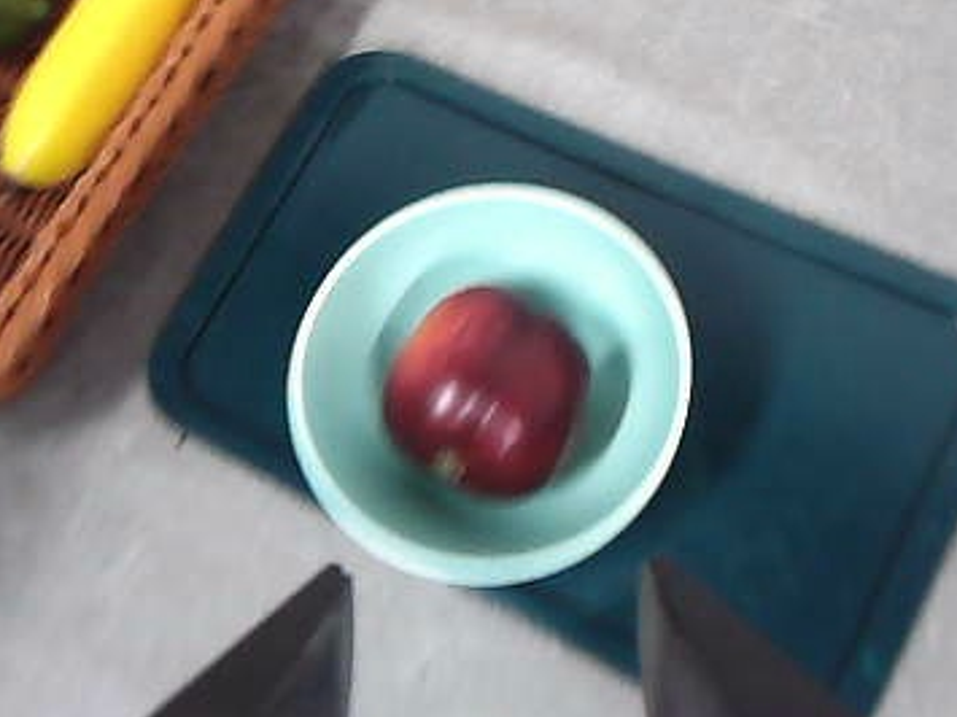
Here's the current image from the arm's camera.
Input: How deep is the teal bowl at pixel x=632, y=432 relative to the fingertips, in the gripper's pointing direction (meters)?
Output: 0.229 m.
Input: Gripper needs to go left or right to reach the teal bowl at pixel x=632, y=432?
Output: Right.
